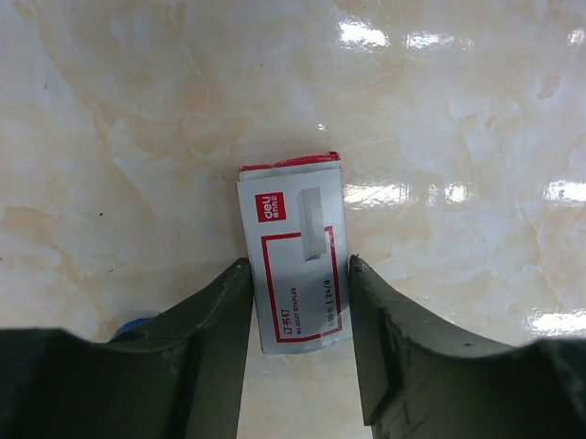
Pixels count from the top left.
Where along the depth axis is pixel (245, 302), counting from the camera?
12.8 cm
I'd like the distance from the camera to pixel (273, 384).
16.5 cm
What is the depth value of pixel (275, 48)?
13.5 cm
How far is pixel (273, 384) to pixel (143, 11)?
15.8 cm
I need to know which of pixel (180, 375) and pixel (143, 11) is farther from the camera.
pixel (143, 11)
